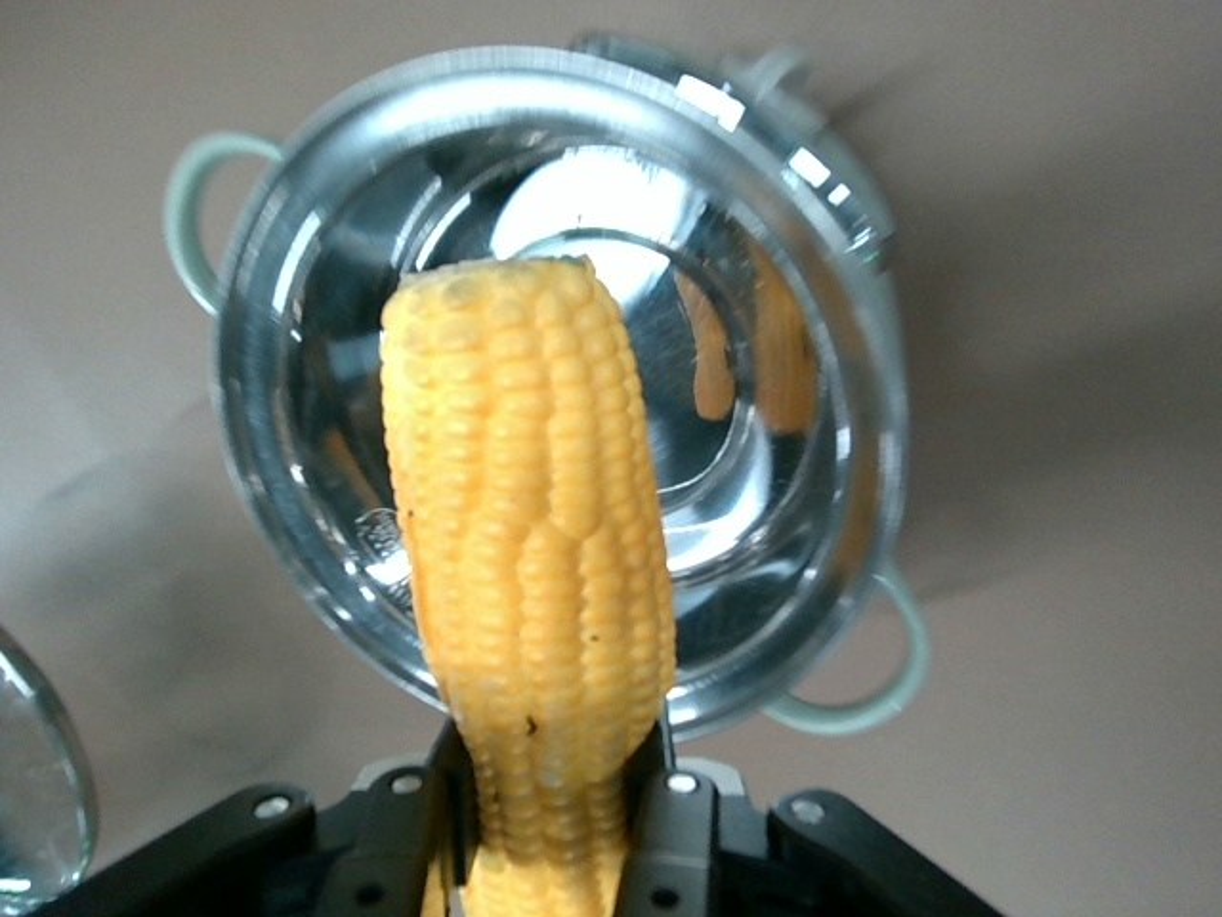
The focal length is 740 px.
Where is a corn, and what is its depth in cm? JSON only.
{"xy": [510, 383], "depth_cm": 11.5}
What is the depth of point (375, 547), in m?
0.31
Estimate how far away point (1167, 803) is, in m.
0.37
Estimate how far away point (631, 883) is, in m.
0.09
